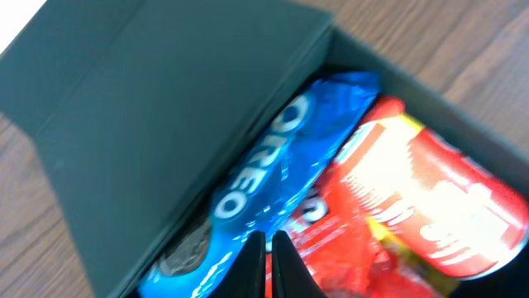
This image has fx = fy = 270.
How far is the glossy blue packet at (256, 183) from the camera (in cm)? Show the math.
Physical size ≈ 4.1 cm
Edge pixels: (235, 165), (291, 212)
Apparent size = √((291 - 235)² + (212 - 165)²) = 73 px
Distance from the camera = focal length · physical size / apparent size = 270 · 4.1 / 73 = 15.2 cm
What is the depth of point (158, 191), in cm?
15.2
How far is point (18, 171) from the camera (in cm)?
24.0
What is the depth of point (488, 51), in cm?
21.4
